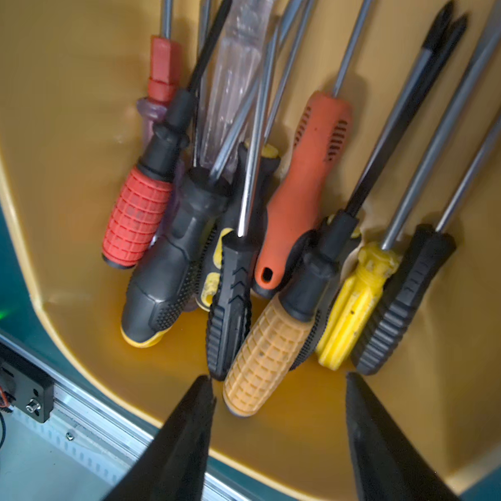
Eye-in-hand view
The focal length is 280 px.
gap between jaw tips and the amber screwdriver at (267, 360)? About 0.018 meters.
